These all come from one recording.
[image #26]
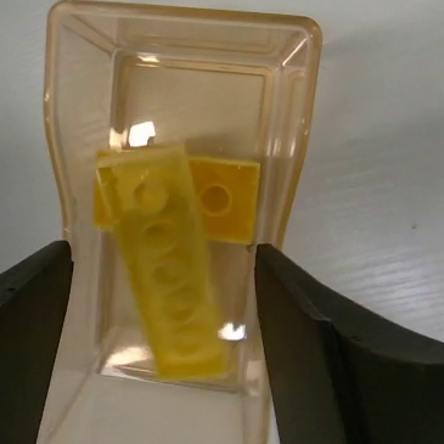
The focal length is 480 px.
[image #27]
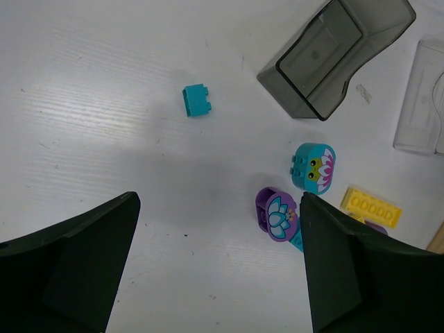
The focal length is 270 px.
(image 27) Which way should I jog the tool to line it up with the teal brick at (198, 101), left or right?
It's left for the teal brick at (198, 101).
